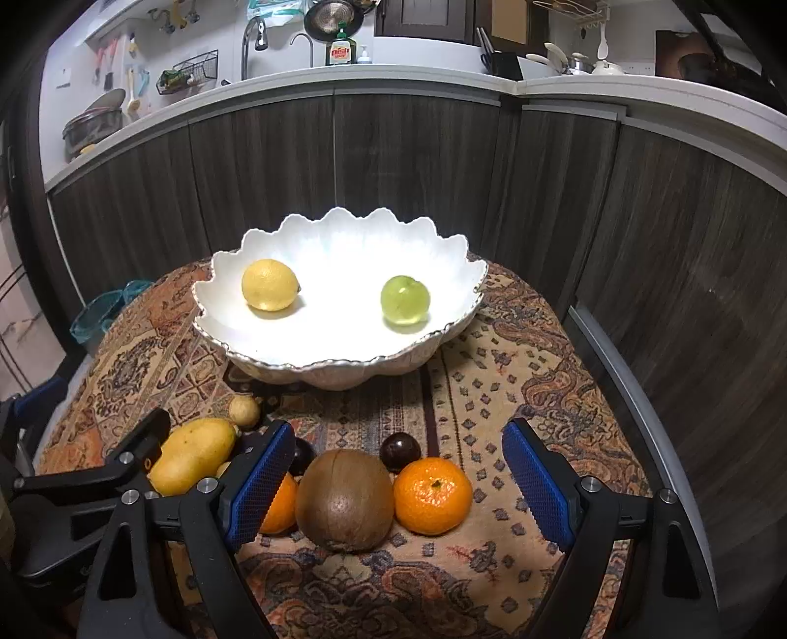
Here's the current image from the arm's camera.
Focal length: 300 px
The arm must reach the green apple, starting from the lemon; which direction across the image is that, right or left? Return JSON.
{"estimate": "right"}

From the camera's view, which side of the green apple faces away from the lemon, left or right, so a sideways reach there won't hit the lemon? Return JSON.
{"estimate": "right"}

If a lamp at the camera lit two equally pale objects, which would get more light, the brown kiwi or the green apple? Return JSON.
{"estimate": "the brown kiwi"}

